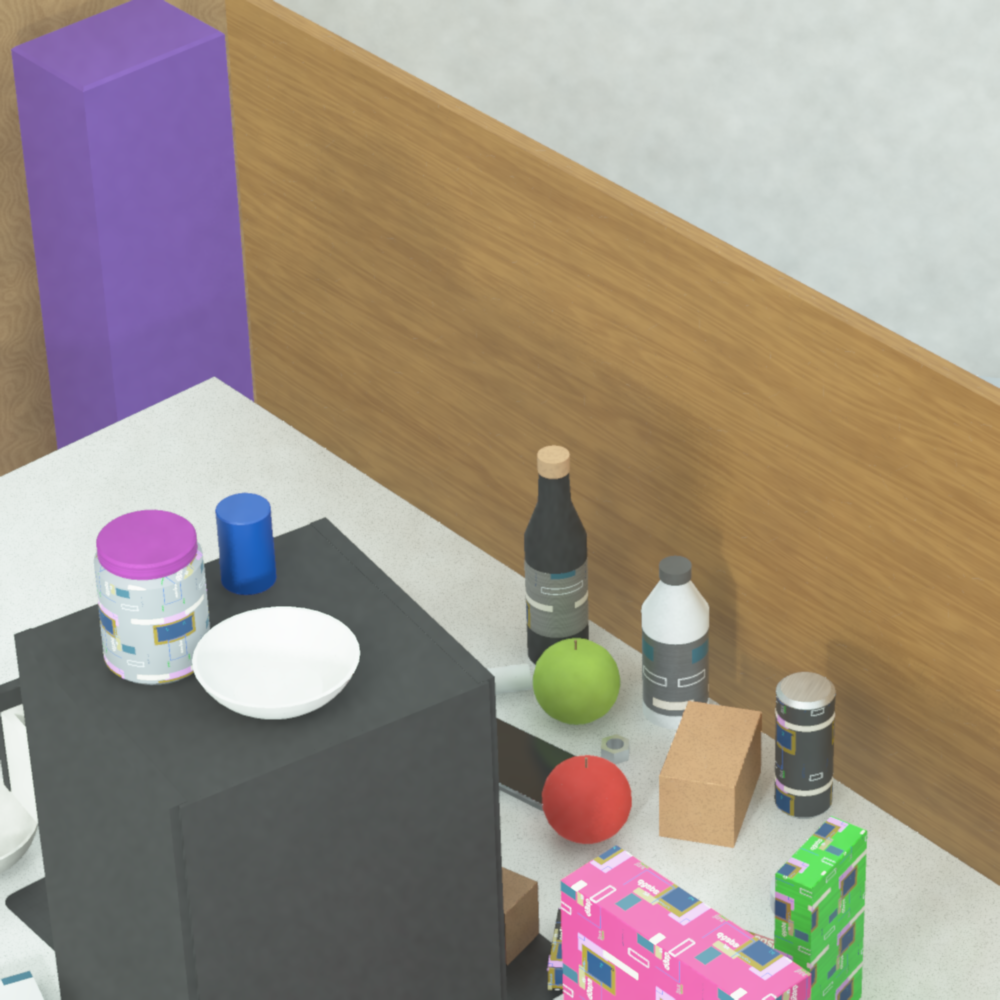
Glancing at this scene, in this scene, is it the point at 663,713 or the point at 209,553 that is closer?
the point at 663,713

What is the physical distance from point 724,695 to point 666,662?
0.616 feet

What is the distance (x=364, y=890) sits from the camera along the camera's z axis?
115.88 inches

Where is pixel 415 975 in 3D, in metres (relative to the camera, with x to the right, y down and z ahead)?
(-0.069, 0.388, 3.024)

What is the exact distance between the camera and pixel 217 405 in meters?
3.970

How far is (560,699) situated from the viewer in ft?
11.334

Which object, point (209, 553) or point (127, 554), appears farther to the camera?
point (209, 553)

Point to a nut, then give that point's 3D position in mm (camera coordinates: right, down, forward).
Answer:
(615,749), at (108, 233, 3464)

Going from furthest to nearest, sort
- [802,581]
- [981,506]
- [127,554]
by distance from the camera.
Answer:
[802,581] → [981,506] → [127,554]

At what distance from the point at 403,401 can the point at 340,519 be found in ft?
0.506

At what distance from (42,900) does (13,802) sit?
11.6cm

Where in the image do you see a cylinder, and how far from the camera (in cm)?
[245, 543], 298.2 cm

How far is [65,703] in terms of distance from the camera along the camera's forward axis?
292.1 centimetres

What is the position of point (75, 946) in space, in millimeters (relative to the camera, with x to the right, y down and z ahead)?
(-357, 375, 3112)

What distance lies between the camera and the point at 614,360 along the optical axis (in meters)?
3.533

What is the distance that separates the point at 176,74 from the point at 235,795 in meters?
1.609

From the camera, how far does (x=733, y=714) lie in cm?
338.7

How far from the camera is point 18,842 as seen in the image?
11.030ft

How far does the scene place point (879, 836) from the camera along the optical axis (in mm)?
3350
